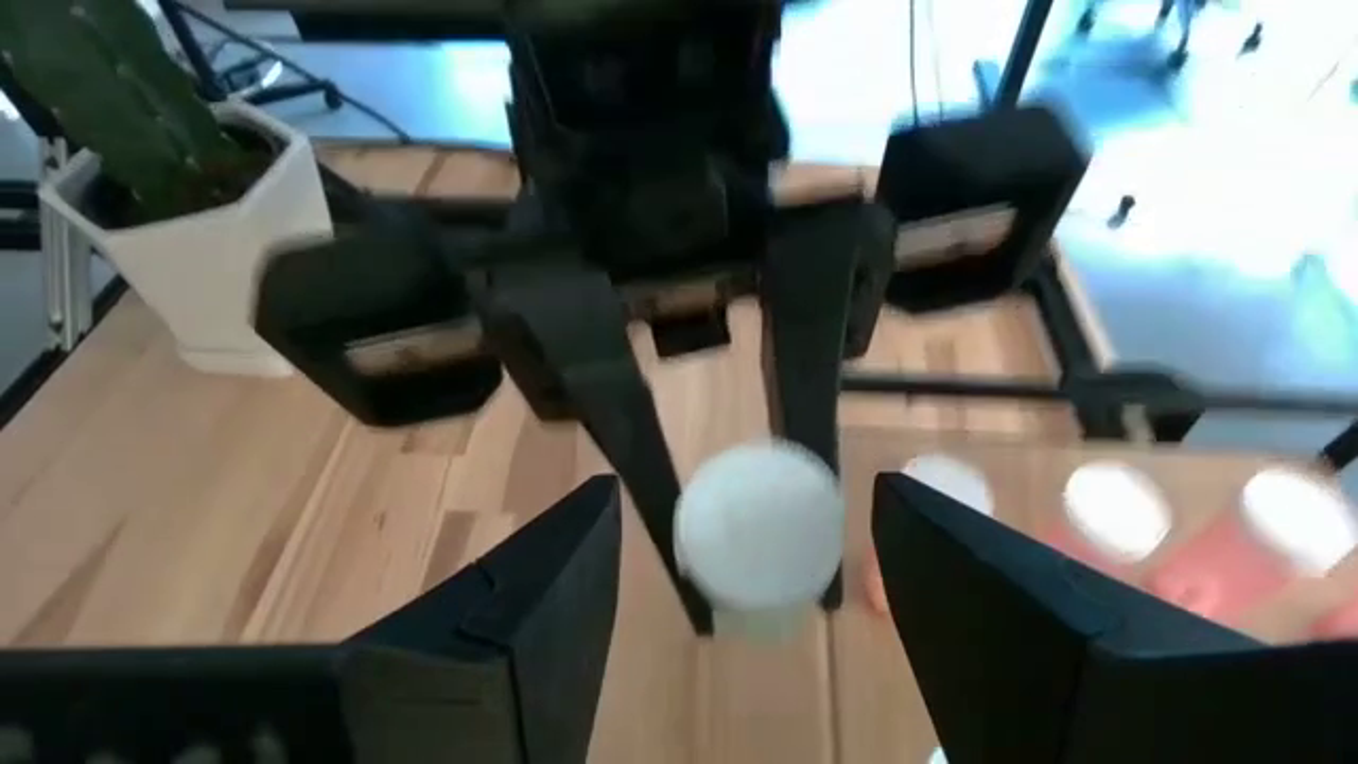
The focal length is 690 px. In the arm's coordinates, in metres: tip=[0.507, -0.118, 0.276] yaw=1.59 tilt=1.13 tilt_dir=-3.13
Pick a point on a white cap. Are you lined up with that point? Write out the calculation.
White cap: at (760, 501)
Going straight down, the gripper lands at: (757, 500)
Gap right in the image: about 0.001 m
Gap up in the image: about 0.001 m
Image right, in the arm's axes = (cos(yaw), sin(yaw)) = (cos(1.59), sin(1.59)) = (-0.019, 1.000)
Image up, in the arm's axes = (-sin(yaw), cos(yaw)) = (-1.000, -0.019)
Move = gap right * image right + gap up * image up = 0.001 * (-0.019, 1.000) + 0.001 * (-1.000, -0.019) = (-0.001, 0.001) m
Target = tip + move = (0.507, -0.118) + (-0.001, 0.001) = (0.506, -0.117) m
Distance to move = sqrt((-0.001)^2 + 0.001^2) = 0.001 m
Lined up (within 0.02 m)? 0.001 < 0.02, so yes
